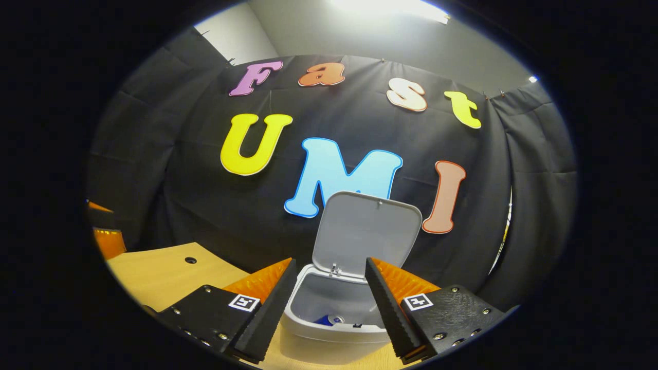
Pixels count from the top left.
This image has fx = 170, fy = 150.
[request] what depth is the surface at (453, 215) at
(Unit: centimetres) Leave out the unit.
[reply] 48.4
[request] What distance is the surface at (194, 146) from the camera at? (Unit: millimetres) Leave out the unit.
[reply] 568
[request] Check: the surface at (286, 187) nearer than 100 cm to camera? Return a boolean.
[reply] true
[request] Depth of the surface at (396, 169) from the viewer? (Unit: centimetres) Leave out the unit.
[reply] 50.0
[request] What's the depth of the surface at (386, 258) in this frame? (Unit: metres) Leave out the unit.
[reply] 0.280
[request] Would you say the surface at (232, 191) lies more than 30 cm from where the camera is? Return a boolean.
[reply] true
